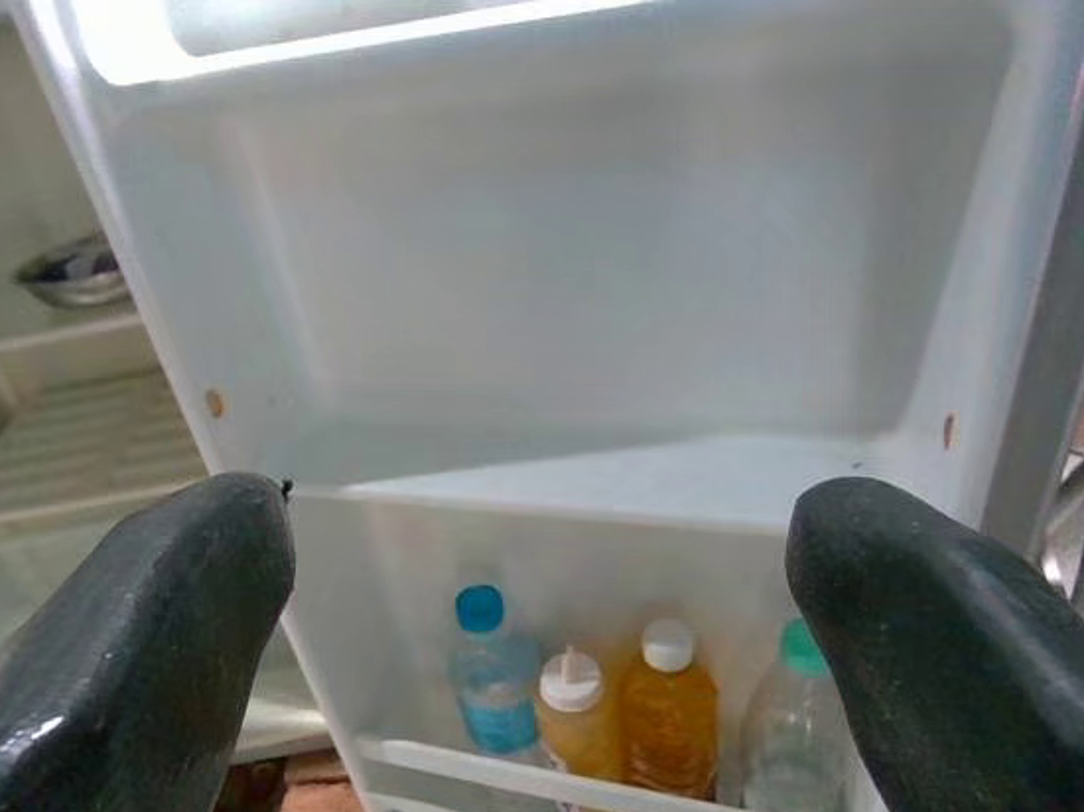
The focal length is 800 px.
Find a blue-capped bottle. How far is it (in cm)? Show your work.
Position in the image: (493, 659)
Edge pixels: (450, 670), (537, 672)
Span in pixels = √((537 − 450)² + (672 − 670)²) = 87 px
Real span ≈ 6.1 cm
Depth = focal length × real span / span in pixels = 800 × 6.1 / 87 = 56.1 cm
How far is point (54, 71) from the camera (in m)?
0.312
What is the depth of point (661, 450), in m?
0.415
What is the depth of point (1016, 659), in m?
0.062
